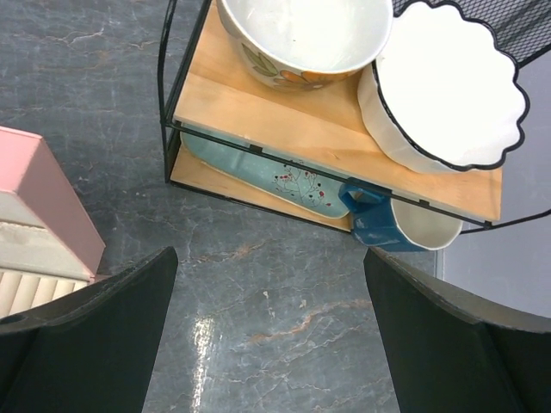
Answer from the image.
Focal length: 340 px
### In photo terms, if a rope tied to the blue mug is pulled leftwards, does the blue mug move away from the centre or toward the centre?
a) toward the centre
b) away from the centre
a

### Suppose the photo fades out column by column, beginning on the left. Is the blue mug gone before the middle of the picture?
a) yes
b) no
b

